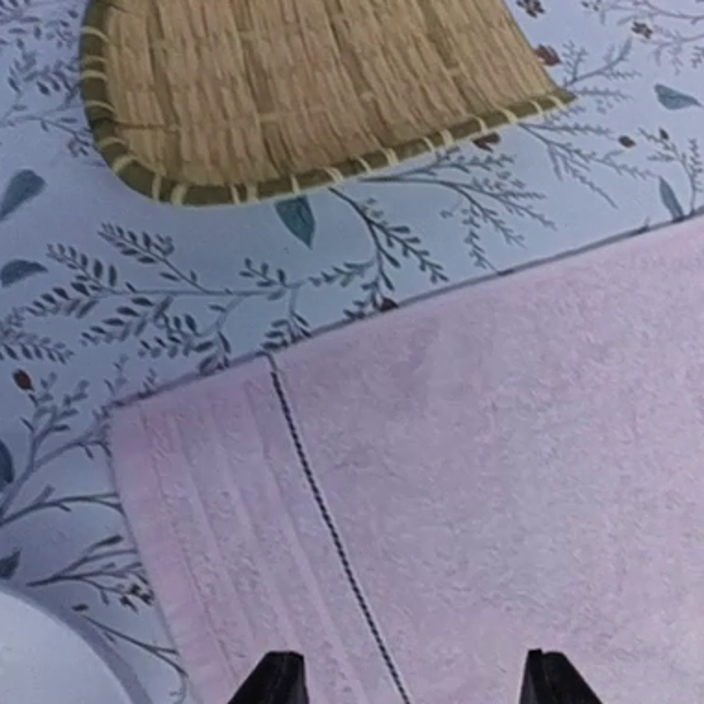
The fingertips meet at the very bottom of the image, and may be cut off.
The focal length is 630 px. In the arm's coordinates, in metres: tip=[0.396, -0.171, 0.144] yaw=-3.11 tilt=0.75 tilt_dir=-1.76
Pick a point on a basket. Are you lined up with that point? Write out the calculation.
Basket: pixel (264, 62)
Where the gripper would land if lowered vertically: (344, 599)
Gap right in the picture ~ -0.047 m
Gap up in the picture ~ 0.236 m
Picture right, in the arm's axes = (cos(yaw), sin(yaw)) = (cos(-3.11), sin(-3.11)) = (-1.000, -0.032)
Picture up, in the arm's axes = (-sin(yaw), cos(yaw)) = (0.032, -1.000)
Move = gap right * picture right + gap up * picture up = -0.047 * (-1.000, -0.032) + 0.236 * (0.032, -1.000) = (0.055, -0.234) m
New position = tip + move = (0.396, -0.171) + (0.055, -0.234) = (0.451, -0.405) m
Length of the move = sqrt(0.055**2 + (-0.234)**2) = 0.240 m
Lined up (within 0.02 m)? 0.240 >= 0.02, so no
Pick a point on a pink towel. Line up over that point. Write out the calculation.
Pink towel: pixel (691, 456)
Where the gripper would land if lowered vertically: (344, 599)
Gap right in the picture ~ 0.156 m
Gap up in the picture ~ 0.055 m
Picture right, in the arm's axes = (cos(yaw), sin(yaw)) = (cos(-3.11), sin(-3.11)) = (-1.000, -0.032)
Picture up, in the arm's axes = (-sin(yaw), cos(yaw)) = (0.032, -1.000)
Move = gap right * picture right + gap up * picture up = 0.156 * (-1.000, -0.032) + 0.055 * (0.032, -1.000) = (-0.154, -0.060) m
New position = tip + move = (0.396, -0.171) + (-0.154, -0.060) = (0.242, -0.231) m
Length of the move = sqrt((-0.154)**2 + (-0.060)**2) = 0.165 m
Already lined up (within 0.02 m)? 0.165 >= 0.02, so no
